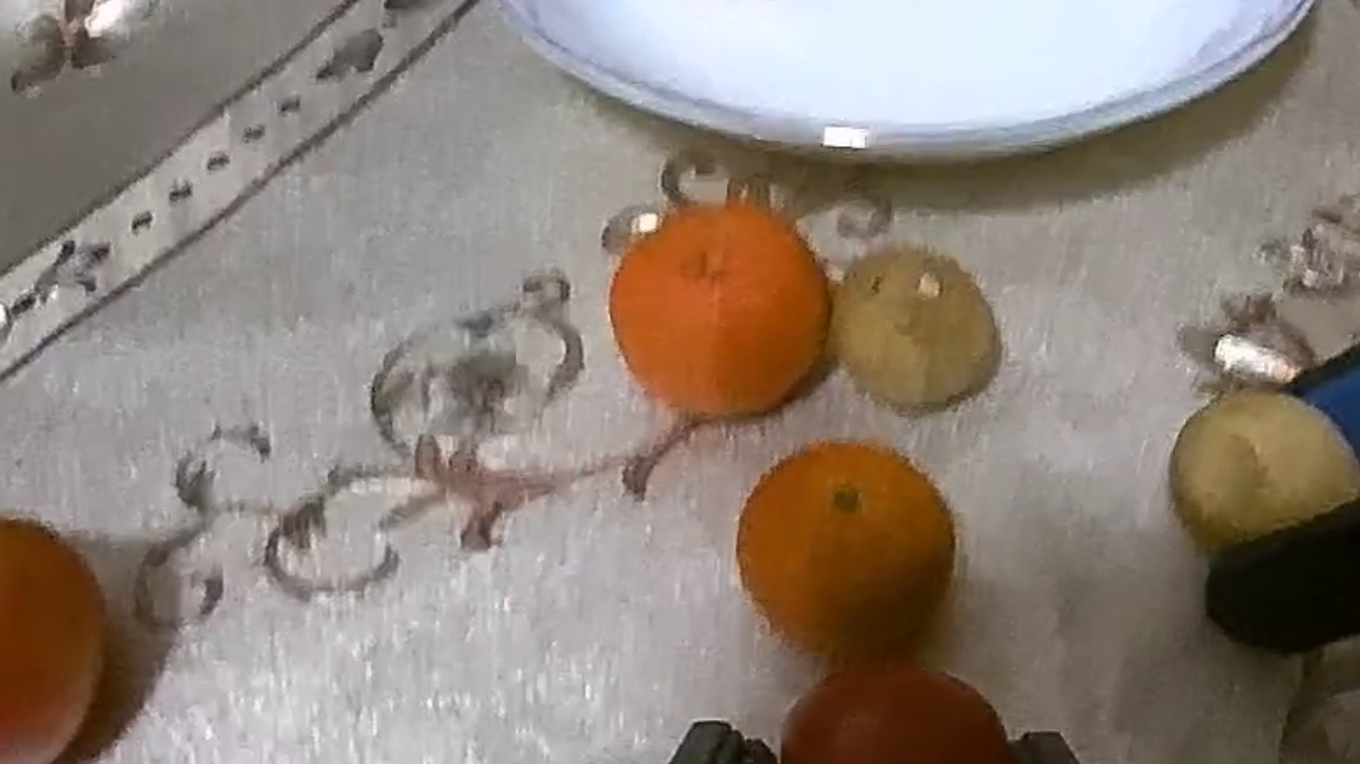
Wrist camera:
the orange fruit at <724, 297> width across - 3.4 cm.
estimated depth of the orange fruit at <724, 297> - 19.4 cm.
